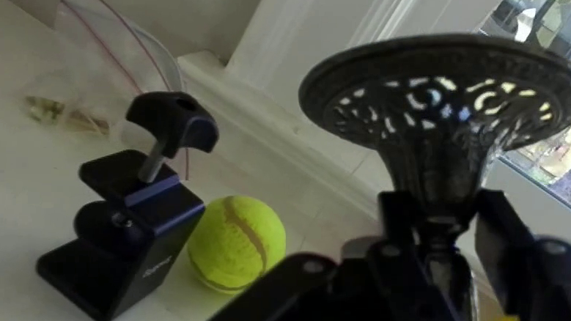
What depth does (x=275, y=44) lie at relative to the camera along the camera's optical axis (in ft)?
1.558

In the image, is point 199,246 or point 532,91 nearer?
point 532,91

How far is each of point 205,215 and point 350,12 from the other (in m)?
0.215

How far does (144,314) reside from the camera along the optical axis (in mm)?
319

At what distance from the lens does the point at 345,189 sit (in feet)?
1.535

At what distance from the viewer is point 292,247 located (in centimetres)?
44.8

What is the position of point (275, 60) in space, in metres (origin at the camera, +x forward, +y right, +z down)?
(0.480, -0.008, -0.089)

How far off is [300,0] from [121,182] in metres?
0.244

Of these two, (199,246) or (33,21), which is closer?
(199,246)

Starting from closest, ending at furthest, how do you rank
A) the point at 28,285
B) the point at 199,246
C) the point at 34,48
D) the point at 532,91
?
1. the point at 532,91
2. the point at 28,285
3. the point at 199,246
4. the point at 34,48

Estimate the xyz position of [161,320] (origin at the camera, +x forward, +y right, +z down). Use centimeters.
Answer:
(32.2, -7.0, 9.2)

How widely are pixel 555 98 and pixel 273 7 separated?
0.352m

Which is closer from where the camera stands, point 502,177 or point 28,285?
point 28,285

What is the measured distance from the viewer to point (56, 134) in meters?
0.422

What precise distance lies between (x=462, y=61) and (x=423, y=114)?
1.9cm

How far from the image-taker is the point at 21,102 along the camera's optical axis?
0.432 metres

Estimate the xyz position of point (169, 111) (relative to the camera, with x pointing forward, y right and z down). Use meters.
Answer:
(0.268, -0.055, -0.024)

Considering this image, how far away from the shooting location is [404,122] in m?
0.149

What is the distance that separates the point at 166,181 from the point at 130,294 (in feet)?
0.203

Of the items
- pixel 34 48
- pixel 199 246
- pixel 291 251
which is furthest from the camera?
pixel 34 48

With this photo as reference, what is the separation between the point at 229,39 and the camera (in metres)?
0.505

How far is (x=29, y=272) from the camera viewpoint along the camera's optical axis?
30.9cm

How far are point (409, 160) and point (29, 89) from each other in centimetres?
37.9
